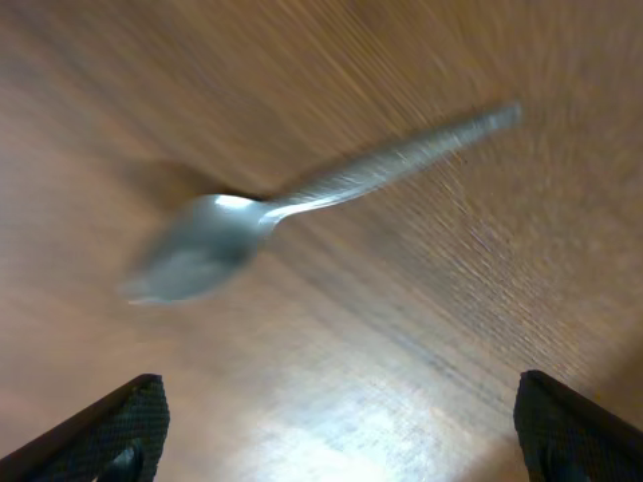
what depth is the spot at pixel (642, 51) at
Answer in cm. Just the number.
14.1

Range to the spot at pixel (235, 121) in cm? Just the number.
13.8

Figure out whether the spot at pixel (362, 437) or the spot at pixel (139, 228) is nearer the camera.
spot at pixel (139, 228)

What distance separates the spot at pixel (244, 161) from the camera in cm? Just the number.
14.3

